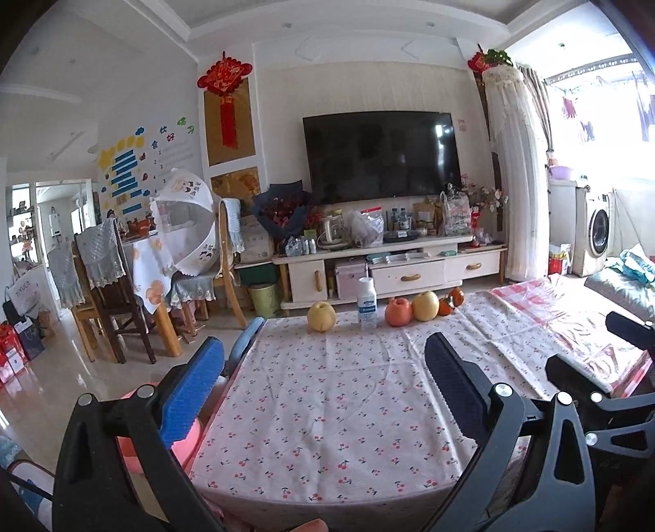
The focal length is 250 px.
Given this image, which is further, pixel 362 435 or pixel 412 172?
pixel 412 172

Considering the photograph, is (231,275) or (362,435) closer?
(362,435)

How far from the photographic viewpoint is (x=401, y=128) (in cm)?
167.7

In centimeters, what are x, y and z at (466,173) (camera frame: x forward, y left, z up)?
(177.4, -121.0, 79.1)

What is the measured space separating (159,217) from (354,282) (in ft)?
4.242

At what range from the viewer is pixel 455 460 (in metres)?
0.236

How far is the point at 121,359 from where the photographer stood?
1256 millimetres

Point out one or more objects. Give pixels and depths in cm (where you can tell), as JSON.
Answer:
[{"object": "red apple", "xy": [398, 312], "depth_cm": 62.8}, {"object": "pink bucket", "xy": [186, 442]}, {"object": "blue label", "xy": [367, 302], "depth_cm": 64.1}, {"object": "cherry-print cloth", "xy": [340, 393], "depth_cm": 43.5}, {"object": "yellow pear", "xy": [321, 316], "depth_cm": 66.4}]

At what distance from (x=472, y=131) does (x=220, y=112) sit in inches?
85.67

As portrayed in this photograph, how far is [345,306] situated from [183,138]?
1983 mm

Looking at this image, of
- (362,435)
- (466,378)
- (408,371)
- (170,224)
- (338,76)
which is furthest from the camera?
(338,76)

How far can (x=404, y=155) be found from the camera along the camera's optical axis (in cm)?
173.4

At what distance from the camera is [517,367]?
370 millimetres

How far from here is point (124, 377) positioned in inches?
44.13

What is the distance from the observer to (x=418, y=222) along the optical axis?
6.002 ft

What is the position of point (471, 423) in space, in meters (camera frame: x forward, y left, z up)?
(0.061, -0.050, -0.052)

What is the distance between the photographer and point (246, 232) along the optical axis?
1.804m

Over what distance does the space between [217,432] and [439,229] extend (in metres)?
1.876
